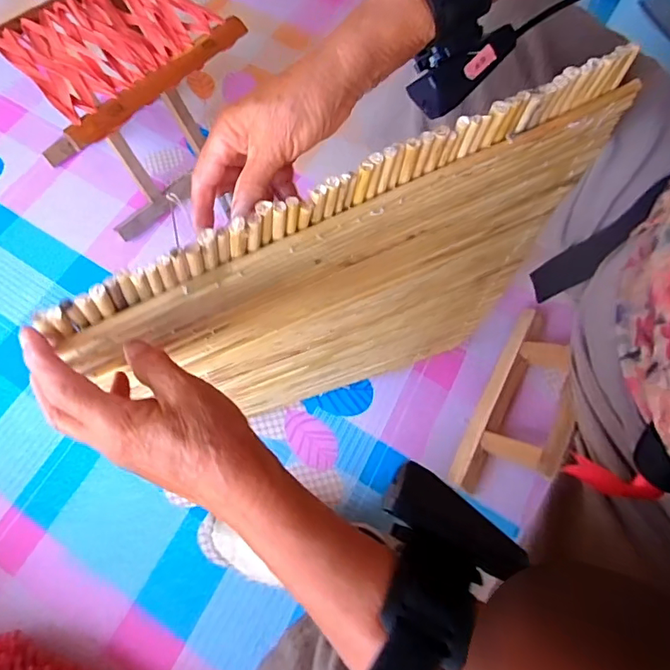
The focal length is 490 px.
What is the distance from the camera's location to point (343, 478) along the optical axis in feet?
2.284

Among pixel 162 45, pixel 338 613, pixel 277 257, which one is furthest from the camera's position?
pixel 162 45

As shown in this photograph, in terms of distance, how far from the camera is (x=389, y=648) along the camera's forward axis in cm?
23.7

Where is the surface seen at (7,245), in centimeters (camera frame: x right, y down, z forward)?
(-52.5, -14.4, 69.7)

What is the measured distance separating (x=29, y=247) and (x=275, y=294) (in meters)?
0.570

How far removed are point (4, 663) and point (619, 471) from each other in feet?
1.979

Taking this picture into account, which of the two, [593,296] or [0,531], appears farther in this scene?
[0,531]

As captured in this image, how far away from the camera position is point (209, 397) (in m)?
0.261

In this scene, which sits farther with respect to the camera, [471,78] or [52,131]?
[52,131]

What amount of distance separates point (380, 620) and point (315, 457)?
0.462 metres

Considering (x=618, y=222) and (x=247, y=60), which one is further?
(x=247, y=60)

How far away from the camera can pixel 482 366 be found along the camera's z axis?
760 mm

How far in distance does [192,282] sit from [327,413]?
17.97 inches

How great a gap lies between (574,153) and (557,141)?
0.042m

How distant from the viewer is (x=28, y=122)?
0.757 meters

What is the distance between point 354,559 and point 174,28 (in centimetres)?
64.4

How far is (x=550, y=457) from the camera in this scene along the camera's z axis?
1.583 feet

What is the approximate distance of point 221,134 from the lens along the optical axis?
0.287m

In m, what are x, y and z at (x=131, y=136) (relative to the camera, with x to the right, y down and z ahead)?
(-0.358, -0.352, 0.771)

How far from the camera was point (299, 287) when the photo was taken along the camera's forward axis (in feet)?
1.208

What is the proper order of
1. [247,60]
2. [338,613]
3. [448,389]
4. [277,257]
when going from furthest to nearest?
[247,60] > [448,389] > [277,257] > [338,613]

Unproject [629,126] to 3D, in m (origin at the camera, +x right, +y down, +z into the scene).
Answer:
(0.238, -0.177, 0.423)

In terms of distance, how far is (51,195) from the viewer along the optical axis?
2.397ft
